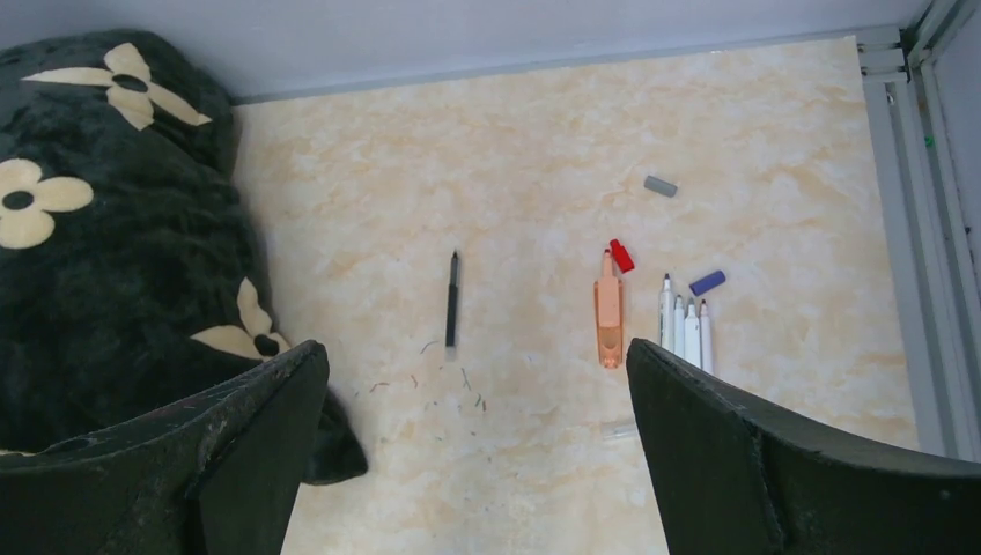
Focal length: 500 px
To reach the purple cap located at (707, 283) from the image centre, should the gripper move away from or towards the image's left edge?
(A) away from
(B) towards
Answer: (A)
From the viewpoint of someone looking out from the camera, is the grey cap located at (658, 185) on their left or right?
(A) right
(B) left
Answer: (A)
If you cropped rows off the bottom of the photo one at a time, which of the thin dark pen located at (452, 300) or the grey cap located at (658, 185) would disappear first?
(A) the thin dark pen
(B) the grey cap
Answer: (A)
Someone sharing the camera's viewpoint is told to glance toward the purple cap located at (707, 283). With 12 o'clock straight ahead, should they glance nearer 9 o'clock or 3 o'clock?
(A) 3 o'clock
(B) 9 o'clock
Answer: (A)
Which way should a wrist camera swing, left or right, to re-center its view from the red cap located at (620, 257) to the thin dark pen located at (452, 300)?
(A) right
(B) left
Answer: (B)
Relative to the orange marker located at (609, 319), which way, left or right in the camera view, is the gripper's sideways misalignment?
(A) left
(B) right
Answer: (A)
